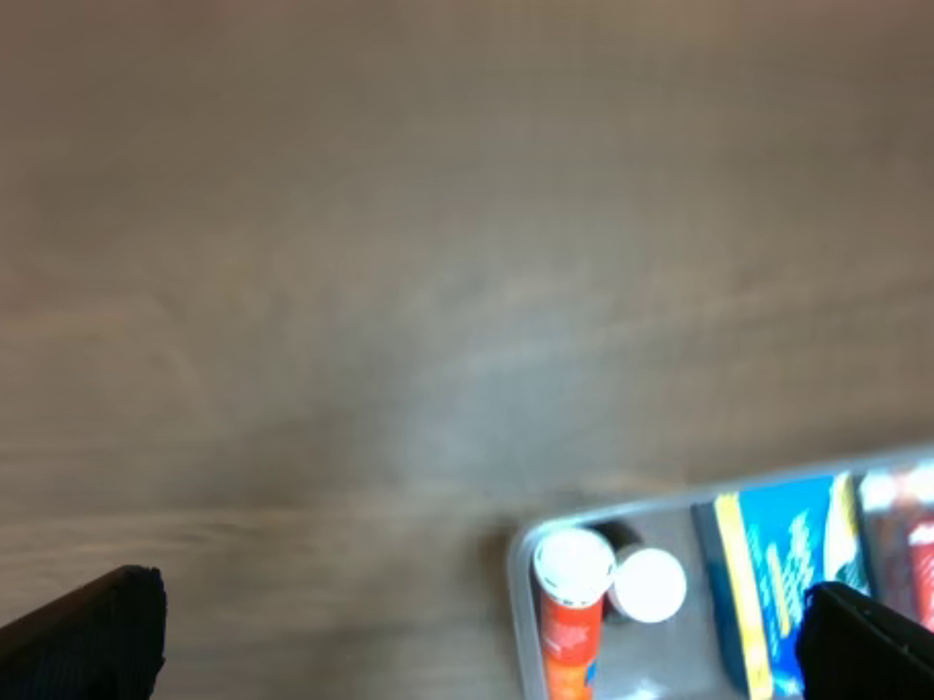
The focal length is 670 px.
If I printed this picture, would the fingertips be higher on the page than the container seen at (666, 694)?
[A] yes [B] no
A
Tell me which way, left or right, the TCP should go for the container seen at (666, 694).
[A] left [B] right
B
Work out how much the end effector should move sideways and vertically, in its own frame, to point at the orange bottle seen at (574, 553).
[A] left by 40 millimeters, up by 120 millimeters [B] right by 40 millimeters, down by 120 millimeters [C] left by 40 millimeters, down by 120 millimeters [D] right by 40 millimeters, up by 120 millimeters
B
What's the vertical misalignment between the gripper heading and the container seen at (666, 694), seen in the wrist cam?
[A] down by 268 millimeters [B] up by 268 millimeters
A
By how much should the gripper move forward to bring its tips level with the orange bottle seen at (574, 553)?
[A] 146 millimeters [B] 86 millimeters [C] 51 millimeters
A
